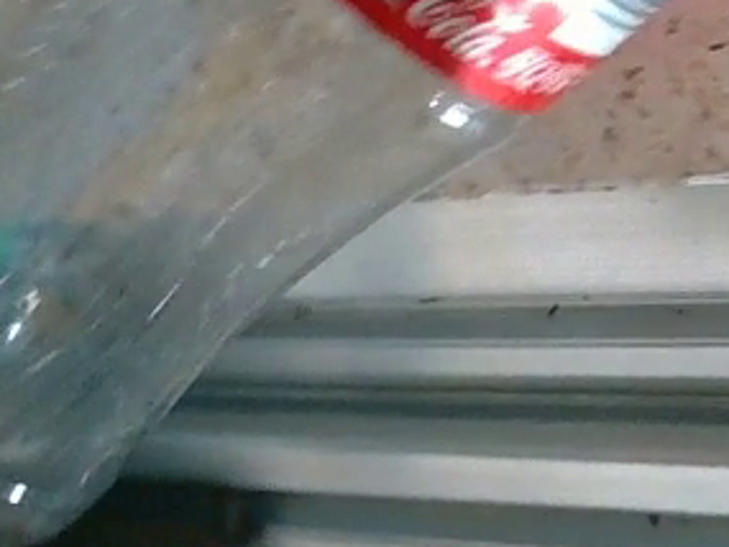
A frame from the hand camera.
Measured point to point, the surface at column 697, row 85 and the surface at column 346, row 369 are 77 mm apart.
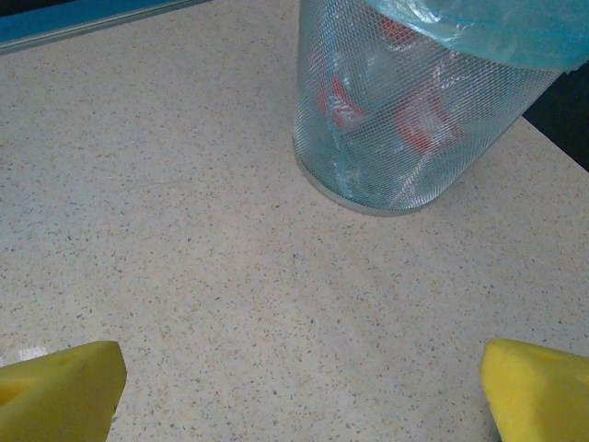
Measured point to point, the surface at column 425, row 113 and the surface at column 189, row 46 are 409 mm apart.
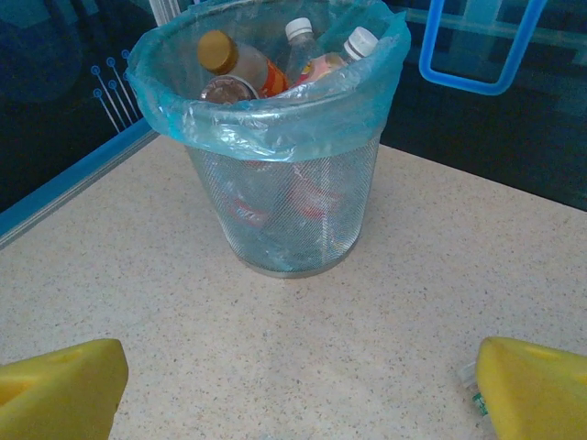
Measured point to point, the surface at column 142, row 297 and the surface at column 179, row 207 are 172 mm apart.
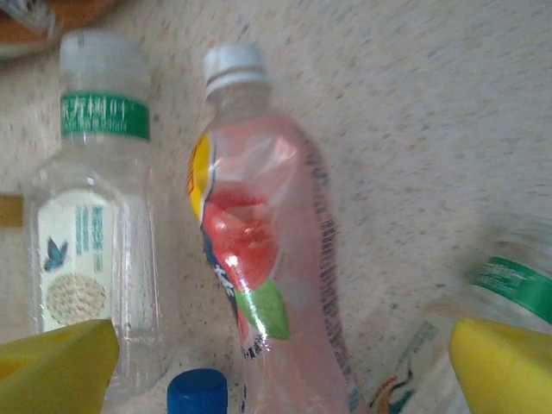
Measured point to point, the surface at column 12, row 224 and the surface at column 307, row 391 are 154 mm apart.
